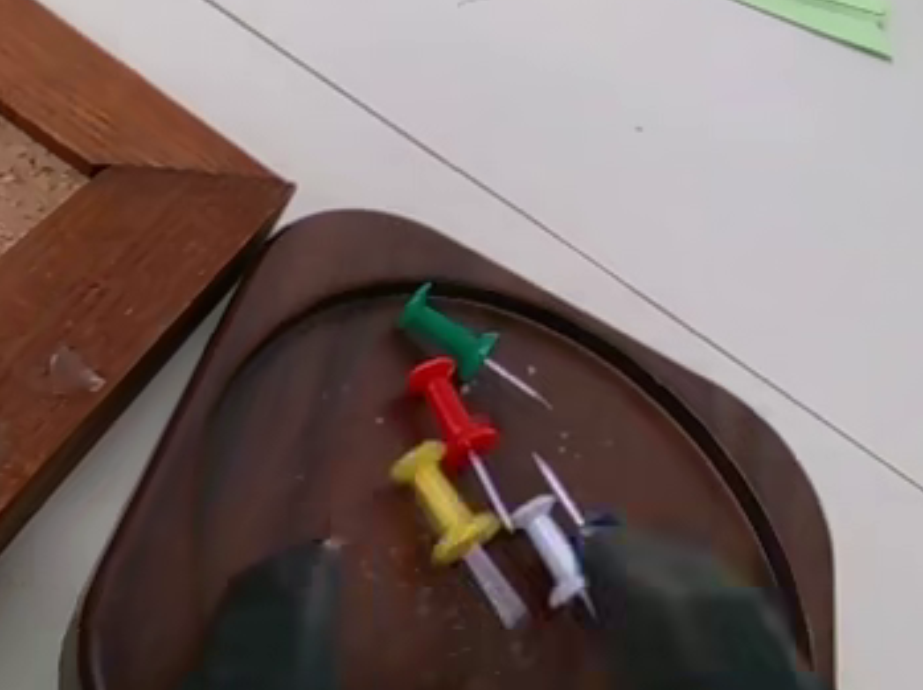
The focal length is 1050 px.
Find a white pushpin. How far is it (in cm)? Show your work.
Position in the image: (535, 514)
Edge pixels: (529, 500), (569, 600)
Span in pixels = √((569 − 529)² + (600 − 500)²) = 108 px
Physical span ≈ 1.4 cm
Depth = focal length × physical span ÷ span in pixels = 1050 × 1.4 ÷ 108 = 13.6 cm
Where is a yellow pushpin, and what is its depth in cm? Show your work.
Position in the image: (464, 527)
Edge pixels: (408, 455), (471, 550)
Span in pixels = √((471 − 408)² + (550 − 455)²) = 114 px
Physical span ≈ 1.4 cm
Depth = focal length × physical span ÷ span in pixels = 1050 × 1.4 ÷ 114 = 12.9 cm
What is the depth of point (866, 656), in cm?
17.0
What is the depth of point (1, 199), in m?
0.12
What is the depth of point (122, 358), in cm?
11.6
